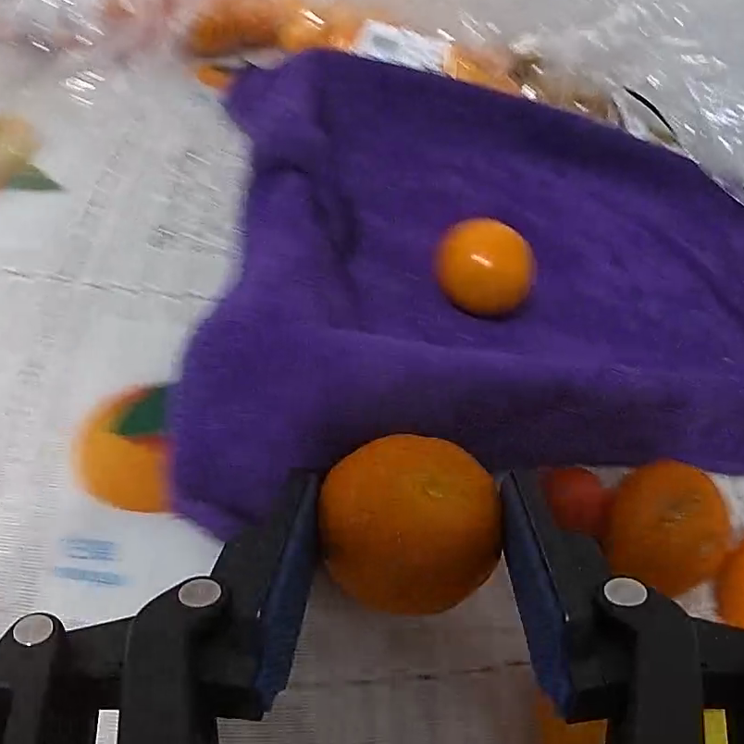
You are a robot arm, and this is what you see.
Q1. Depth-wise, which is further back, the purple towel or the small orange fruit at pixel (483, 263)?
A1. The farther one is the purple towel.

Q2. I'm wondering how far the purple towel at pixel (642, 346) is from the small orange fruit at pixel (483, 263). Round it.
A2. Roughly 9cm.

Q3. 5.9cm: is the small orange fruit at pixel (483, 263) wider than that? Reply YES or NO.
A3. NO

